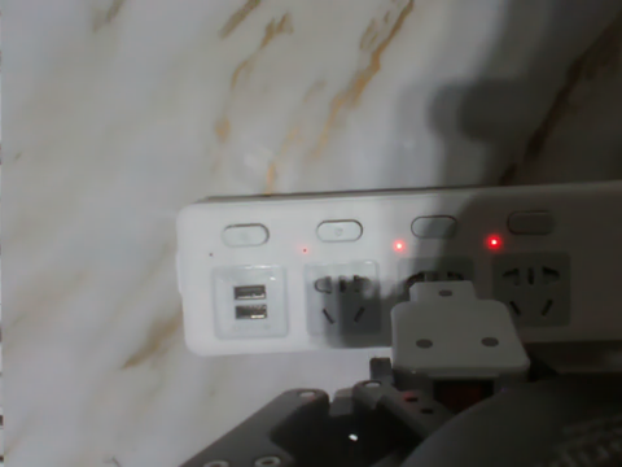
What width must the gripper clear to close on the socket at x=531, y=274?

3.4cm.

Report the depth value at the socket at x=531, y=274.

26.0cm.

